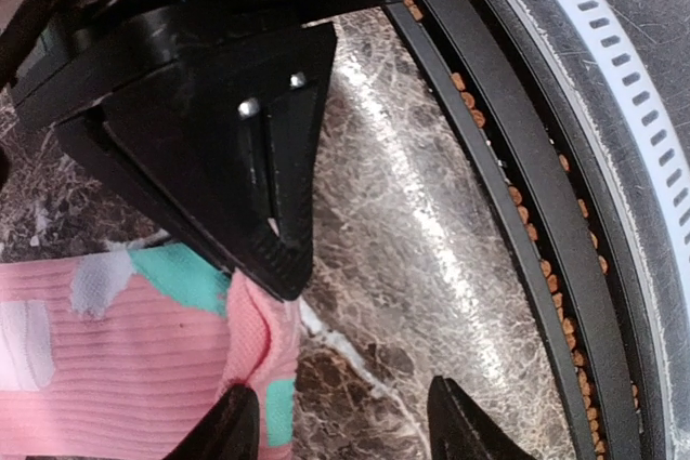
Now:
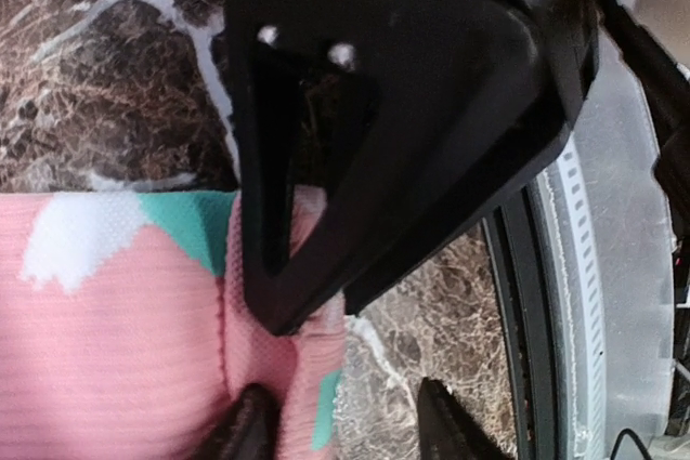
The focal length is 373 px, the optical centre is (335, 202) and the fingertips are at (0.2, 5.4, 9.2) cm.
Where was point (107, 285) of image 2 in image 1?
[115, 314]
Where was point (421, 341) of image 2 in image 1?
[413, 353]
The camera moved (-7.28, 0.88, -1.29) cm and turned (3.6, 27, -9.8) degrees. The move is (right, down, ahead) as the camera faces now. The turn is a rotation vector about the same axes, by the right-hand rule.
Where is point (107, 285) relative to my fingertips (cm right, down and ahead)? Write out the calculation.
Same point in image 1: (115, 314)
Lens distortion: too large to triangulate
Depth by eye ≈ 7.2 cm
Right of the camera ≈ -5.2 cm
Down from the camera ≈ 1.9 cm
From the fingertips = (right, down, depth) - fingertips = (-5.2, 1.9, 7.2) - (0.2, 5.4, 9.2) = (-5.4, -3.5, -2.0) cm
Between the fingers? no
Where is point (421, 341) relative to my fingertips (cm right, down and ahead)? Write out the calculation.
Same point in image 1: (413, 353)
Lens distortion: small
With the camera's turn undone = (413, 353) rotated by (-3.6, -27, 9.8) degrees = (203, 383)
Parallax in x = 203 - 421 = -218 px
Pixels from centre = 203 - 335 = -132 px
Depth = (focal length * move right - pixels from centre * move ahead) / parallax = (373 * (-7.28) - (-132) * (-1.29)) / (-218) = (-2715.44 - 170.28) / (-218) = -2885.72 / (-218) = 13.2 cm
Right of the camera ≈ 3.3 cm
Down from the camera ≈ 5.3 cm
From the fingertips = (right, down, depth) - fingertips = (3.3, 5.3, 13.2) - (0.2, 5.4, 9.2) = (3.1, -0.1, 4.0) cm
Between the fingers? no
